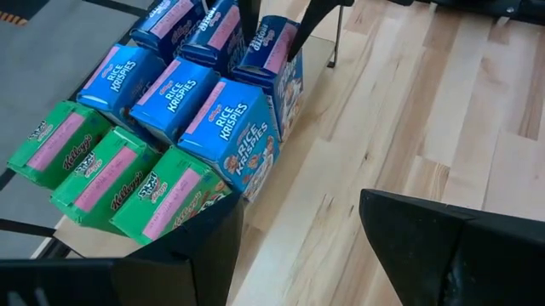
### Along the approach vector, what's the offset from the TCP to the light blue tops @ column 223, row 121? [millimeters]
115 millimeters

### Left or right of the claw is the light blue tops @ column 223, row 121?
left

